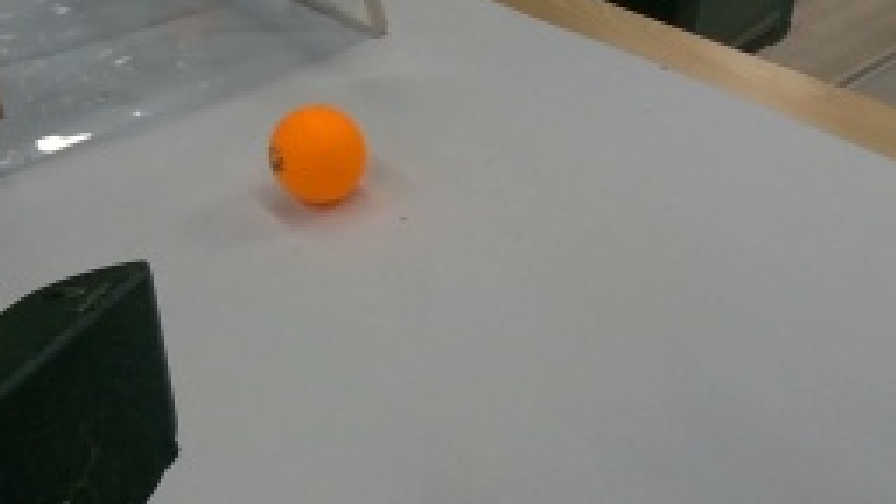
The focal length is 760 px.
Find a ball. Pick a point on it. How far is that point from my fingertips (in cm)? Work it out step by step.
Where the fingertips would meet: at (548, 345), depth ~ 11.2 cm
Ball: at (320, 155), depth ~ 30.6 cm
Ahead = object depth - fingertip depth = 30.6 - 11.2 = 19.4 cm
Right of the fingertips ~ -7.7 cm
Down from the fingertips ~ -6.5 cm
Straight-line distance = sqrt(ahead**2 + right**2 + down**2) = sqrt(19.4**2 + (-7.7)**2 + (-6.5)**2) = 21.9 cm
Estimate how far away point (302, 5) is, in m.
0.494
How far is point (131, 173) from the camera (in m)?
0.343
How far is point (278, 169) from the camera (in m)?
0.311
